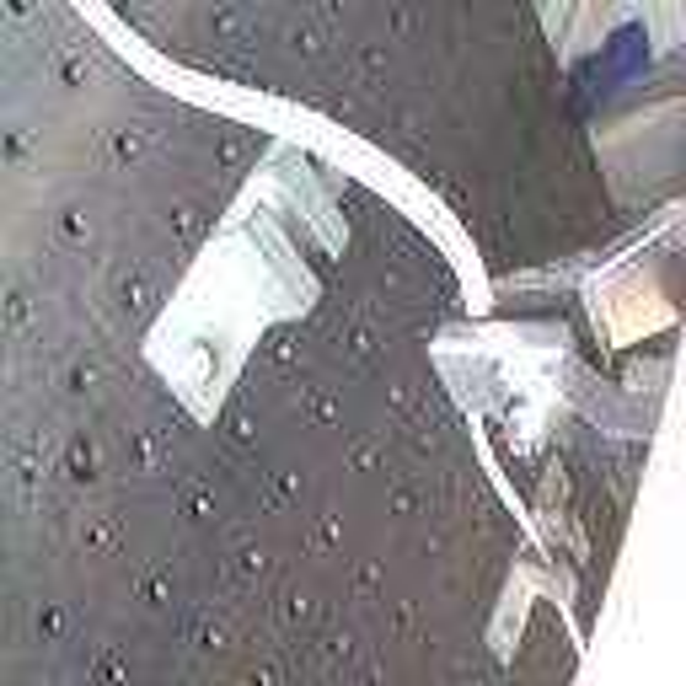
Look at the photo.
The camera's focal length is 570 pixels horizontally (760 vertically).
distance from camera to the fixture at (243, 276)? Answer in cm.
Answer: 18.5 cm
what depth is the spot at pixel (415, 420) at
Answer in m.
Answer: 0.243 m
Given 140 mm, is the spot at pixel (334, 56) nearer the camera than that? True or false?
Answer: False
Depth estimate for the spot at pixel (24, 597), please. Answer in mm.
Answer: 146 mm
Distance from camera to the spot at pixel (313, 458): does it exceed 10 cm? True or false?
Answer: True
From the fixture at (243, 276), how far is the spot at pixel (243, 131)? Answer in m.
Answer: 0.040 m
